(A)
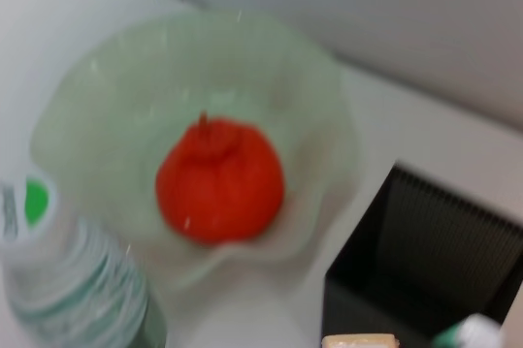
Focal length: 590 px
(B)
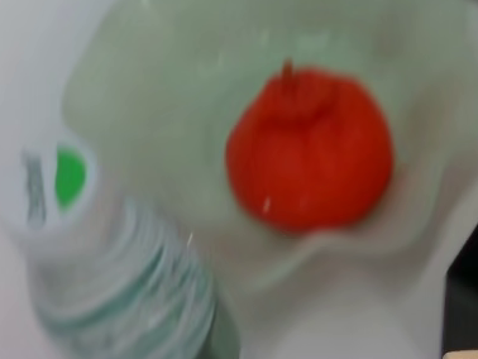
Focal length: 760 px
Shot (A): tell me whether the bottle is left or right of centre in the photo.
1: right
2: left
2: left
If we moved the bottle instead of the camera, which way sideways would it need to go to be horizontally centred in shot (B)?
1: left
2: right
2: right
